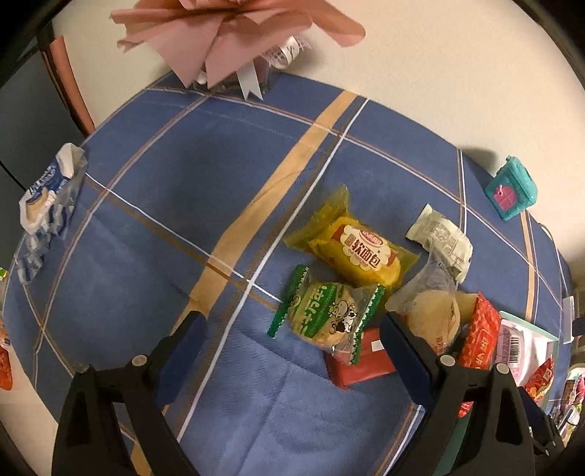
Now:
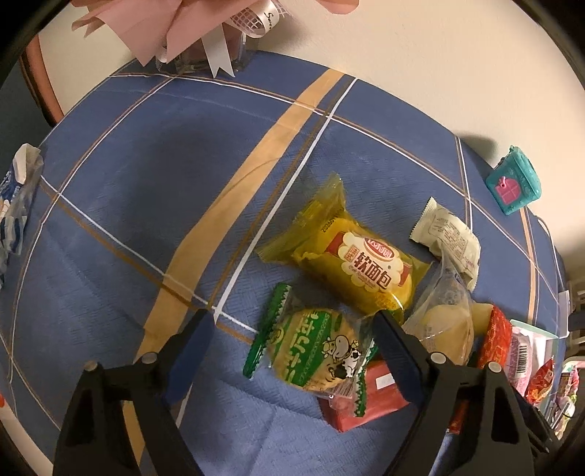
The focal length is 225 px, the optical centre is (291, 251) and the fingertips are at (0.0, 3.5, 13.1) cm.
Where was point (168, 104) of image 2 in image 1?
[205, 121]
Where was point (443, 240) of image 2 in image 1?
[434, 238]
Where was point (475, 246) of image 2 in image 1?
[466, 245]
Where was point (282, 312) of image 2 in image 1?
[301, 286]
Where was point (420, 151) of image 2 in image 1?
[419, 164]
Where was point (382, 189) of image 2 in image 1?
[383, 197]
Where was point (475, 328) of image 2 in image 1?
[462, 313]
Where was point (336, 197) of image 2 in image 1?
[342, 202]
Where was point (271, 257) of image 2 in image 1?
[293, 243]
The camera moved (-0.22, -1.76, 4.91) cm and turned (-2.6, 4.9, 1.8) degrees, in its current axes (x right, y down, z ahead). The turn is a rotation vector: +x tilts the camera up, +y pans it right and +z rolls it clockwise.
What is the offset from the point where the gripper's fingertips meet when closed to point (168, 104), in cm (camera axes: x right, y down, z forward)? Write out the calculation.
Same point in image 1: (205, 121)
Lens distortion: too large to triangulate
Estimated depth ≈ 19.4 cm
Right of the camera ≈ -14.6 cm
Down from the camera ≈ -17.3 cm
Offset = (right, down, depth) - fingertips = (-14.6, -17.3, 19.4) - (0.0, 3.5, 13.1) = (-14.6, -20.8, 6.3) cm
Would the fingertips close on that exact spot? no
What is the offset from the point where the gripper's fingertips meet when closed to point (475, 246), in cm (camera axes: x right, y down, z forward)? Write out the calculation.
Same point in image 1: (466, 245)
Lens distortion: too large to triangulate
Estimated depth ≈ 16.9 cm
Right of the camera ≈ 18.5 cm
Down from the camera ≈ -0.5 cm
Offset = (right, down, depth) - fingertips = (18.5, -0.5, 16.9) - (0.0, 3.5, 13.1) = (18.5, -4.0, 3.8) cm
Would the fingertips close on that exact spot? no
